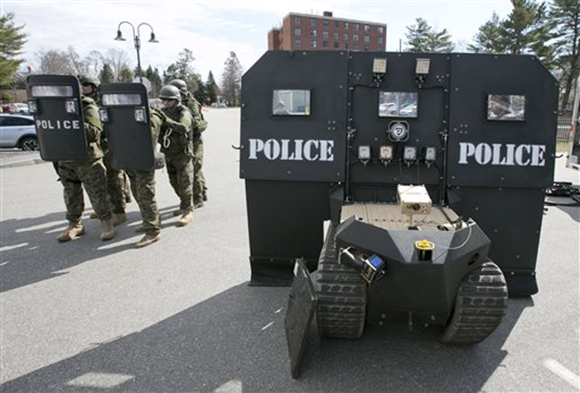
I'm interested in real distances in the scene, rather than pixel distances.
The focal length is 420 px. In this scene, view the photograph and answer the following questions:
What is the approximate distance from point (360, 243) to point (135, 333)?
2078 millimetres

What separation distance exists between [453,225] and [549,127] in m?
1.42

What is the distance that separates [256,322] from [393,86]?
2278mm

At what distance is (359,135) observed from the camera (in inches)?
142

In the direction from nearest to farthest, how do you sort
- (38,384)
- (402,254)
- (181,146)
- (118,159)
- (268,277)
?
(402,254) → (38,384) → (268,277) → (118,159) → (181,146)

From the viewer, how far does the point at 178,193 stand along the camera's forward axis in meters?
6.65

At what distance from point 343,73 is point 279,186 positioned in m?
1.11

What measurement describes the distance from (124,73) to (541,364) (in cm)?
5384

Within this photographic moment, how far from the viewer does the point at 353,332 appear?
2807 millimetres

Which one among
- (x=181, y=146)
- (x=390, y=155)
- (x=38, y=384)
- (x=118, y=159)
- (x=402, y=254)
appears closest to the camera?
(x=402, y=254)

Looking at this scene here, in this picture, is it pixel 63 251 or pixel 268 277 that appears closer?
pixel 268 277

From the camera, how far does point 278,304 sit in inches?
151

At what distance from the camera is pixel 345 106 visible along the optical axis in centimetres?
357

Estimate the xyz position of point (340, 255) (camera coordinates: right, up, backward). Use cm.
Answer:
(30, -36, -255)

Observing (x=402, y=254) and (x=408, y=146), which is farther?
(x=408, y=146)

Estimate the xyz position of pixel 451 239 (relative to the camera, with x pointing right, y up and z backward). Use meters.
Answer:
(0.92, -0.24, -2.38)

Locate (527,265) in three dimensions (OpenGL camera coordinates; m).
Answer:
(2.10, -0.61, -3.73)

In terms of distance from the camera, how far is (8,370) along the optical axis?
2955 millimetres

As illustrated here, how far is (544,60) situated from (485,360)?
37.5m

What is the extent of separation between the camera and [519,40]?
35.1 metres

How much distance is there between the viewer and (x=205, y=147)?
1709 cm

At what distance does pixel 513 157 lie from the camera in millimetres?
3439

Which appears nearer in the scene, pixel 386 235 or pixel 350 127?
pixel 386 235
